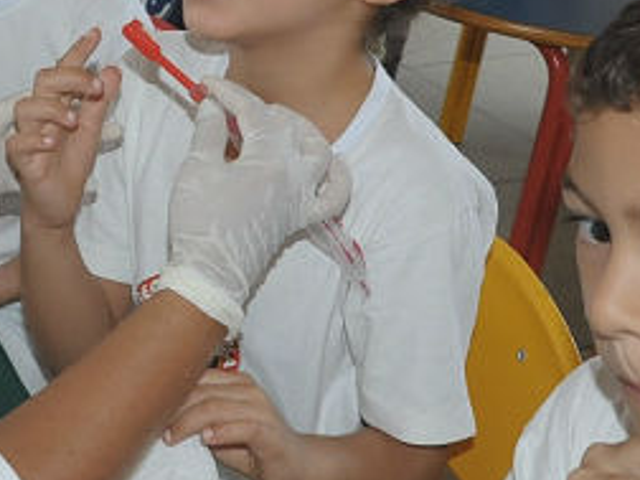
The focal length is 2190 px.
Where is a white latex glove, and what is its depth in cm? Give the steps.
Pixel: (245, 199)
Opposite edges: (199, 308), (285, 107)
Size in pixels = √((285 - 199)² + (308 - 107)²) = 219 px
True size ≈ 12.2 cm
Depth = focal length × true size / size in pixels = 2190 × 12.2 / 219 = 122.0 cm
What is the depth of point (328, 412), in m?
1.339
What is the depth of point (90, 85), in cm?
127.1
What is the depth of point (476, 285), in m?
1.278
